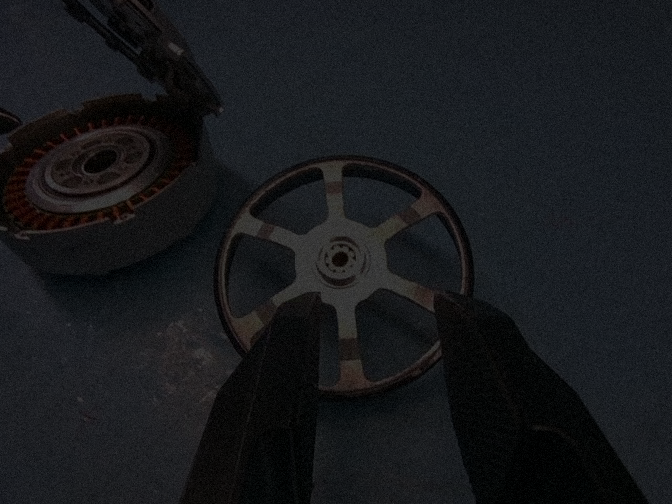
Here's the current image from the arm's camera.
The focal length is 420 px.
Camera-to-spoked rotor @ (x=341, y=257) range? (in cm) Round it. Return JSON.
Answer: {"answer_cm": 14}
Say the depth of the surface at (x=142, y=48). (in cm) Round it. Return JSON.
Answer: {"answer_cm": 17}
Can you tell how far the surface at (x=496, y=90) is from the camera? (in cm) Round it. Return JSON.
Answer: {"answer_cm": 27}
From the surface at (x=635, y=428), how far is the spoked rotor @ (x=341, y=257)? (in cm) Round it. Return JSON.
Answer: {"answer_cm": 11}
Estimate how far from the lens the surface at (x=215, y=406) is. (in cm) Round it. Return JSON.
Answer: {"answer_cm": 6}
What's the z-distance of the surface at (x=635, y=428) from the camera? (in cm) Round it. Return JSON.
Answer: {"answer_cm": 14}
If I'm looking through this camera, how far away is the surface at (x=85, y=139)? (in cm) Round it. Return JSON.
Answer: {"answer_cm": 19}
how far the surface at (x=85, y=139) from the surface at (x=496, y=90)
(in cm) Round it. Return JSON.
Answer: {"answer_cm": 24}
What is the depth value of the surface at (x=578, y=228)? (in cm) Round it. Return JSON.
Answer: {"answer_cm": 19}
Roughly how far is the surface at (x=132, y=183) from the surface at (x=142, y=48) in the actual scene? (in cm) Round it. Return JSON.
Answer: {"answer_cm": 6}
